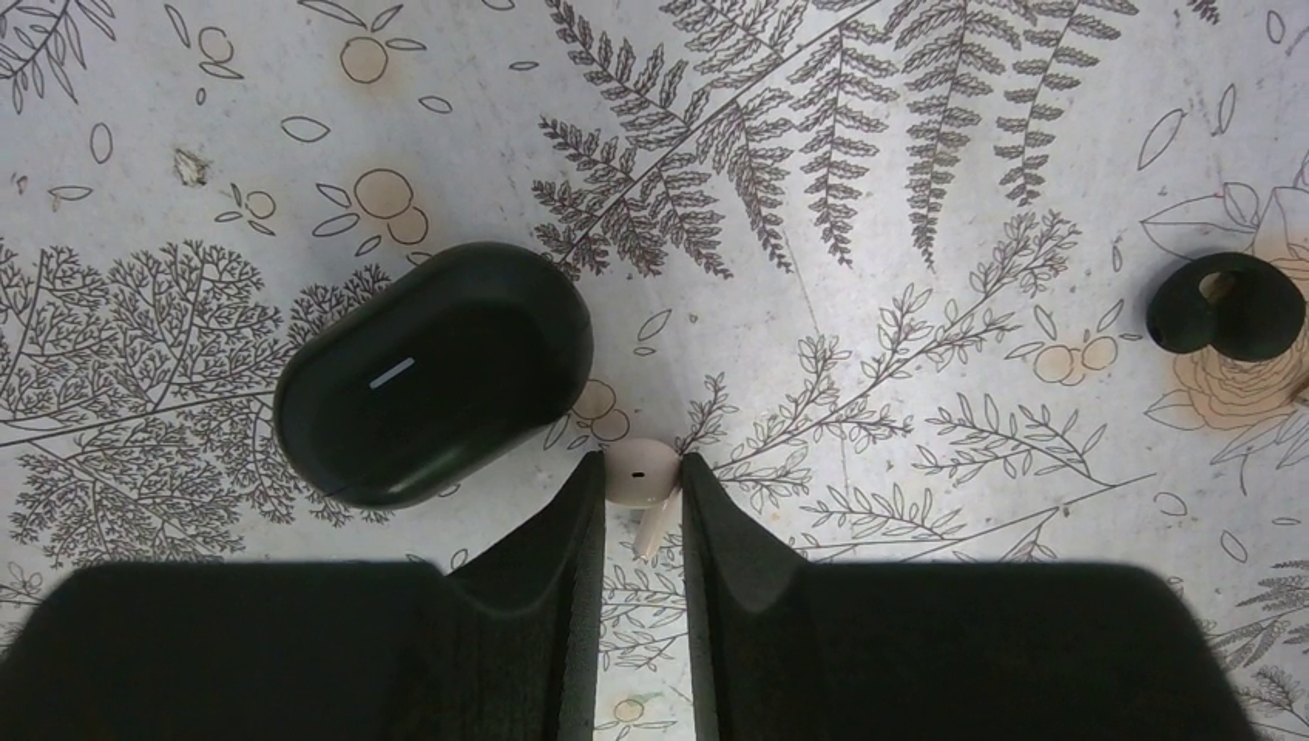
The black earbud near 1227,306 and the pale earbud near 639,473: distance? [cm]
13 centimetres
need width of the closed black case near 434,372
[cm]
4 centimetres
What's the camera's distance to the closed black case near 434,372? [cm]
12 centimetres
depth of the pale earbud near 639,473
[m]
0.15 metres
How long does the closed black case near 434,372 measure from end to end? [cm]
7 centimetres
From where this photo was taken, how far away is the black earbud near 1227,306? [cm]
14 centimetres
